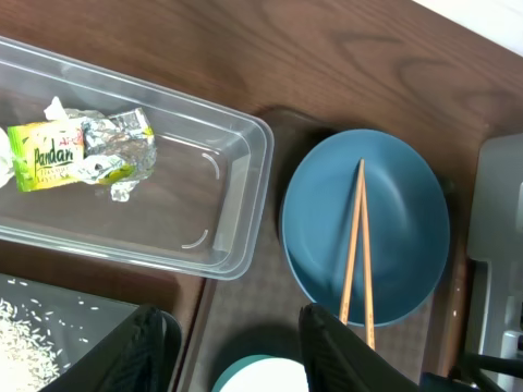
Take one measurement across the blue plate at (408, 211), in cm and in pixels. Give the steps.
Real size ≈ 18.7 cm
Opposite edges: (283, 204), (448, 246)
Size in pixels = √((448 - 283)² + (246 - 204)²) = 170 px
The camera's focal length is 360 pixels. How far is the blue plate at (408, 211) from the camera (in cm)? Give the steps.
Distance = focal length · real size / size in pixels = 360 · 18.7 / 170 = 39.6 cm
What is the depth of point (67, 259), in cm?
32.8
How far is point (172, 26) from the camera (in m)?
0.377
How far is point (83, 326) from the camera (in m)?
0.324
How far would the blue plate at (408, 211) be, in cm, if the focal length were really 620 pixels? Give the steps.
Distance = focal length · real size / size in pixels = 620 · 18.7 / 170 = 68.2 cm
